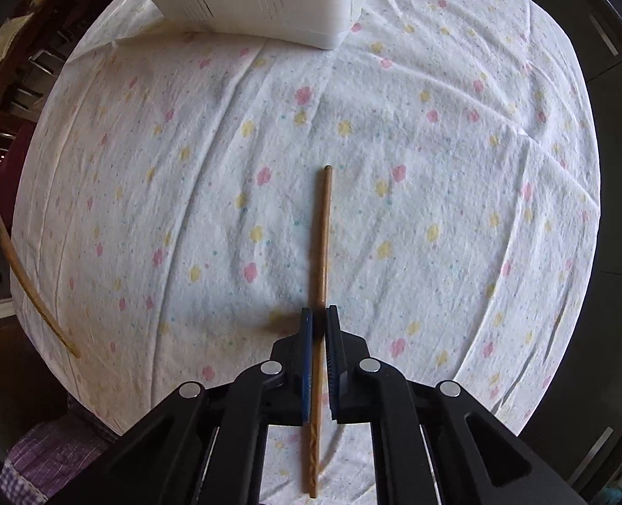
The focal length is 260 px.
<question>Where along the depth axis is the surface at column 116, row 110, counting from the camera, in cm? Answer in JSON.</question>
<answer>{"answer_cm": 13.5}</answer>
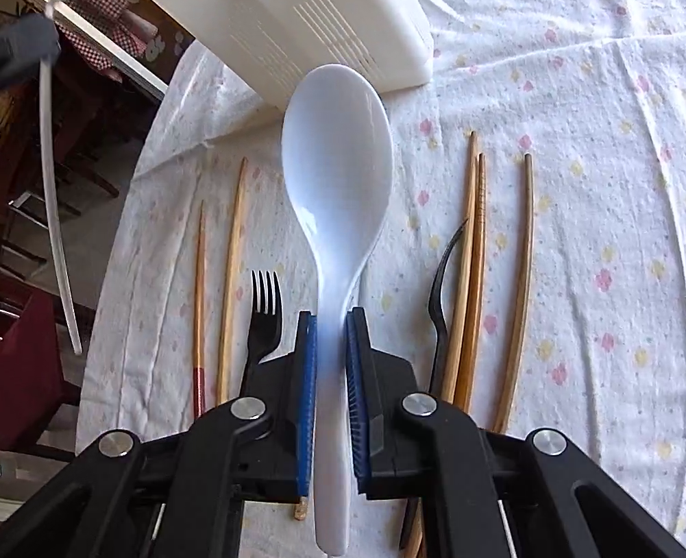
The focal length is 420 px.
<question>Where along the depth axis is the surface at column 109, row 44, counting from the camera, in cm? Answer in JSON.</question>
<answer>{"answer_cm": 90.7}</answer>
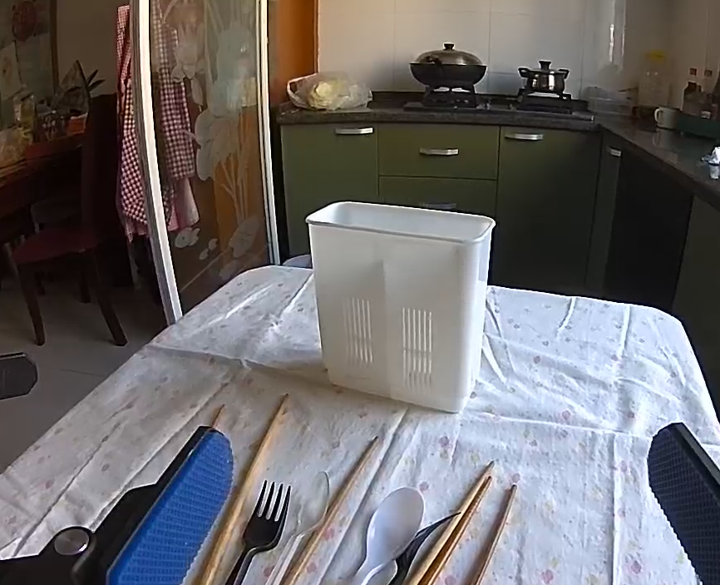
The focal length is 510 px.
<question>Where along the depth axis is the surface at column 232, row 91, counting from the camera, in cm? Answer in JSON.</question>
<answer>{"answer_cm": 163.2}</answer>
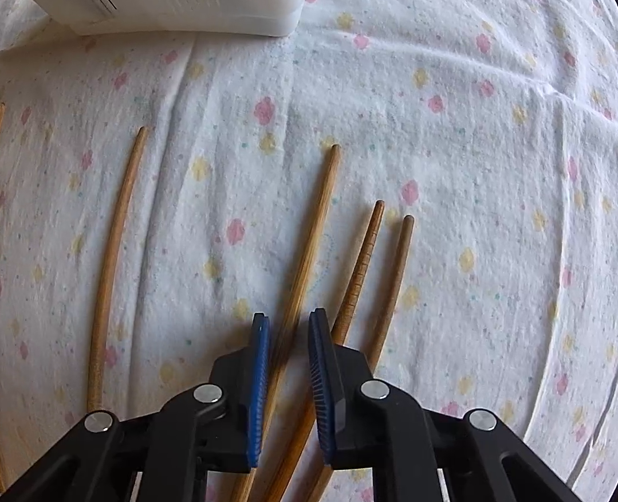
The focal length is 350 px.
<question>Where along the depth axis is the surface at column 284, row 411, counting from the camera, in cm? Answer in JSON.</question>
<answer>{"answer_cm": 12.9}</answer>
